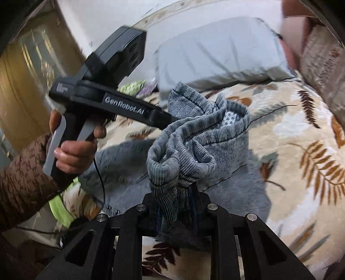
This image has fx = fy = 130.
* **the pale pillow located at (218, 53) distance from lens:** 41.8 centimeters
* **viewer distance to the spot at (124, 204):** 24.2 centimeters
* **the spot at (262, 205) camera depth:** 15.3 centimeters
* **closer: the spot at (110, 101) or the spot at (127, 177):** the spot at (110, 101)
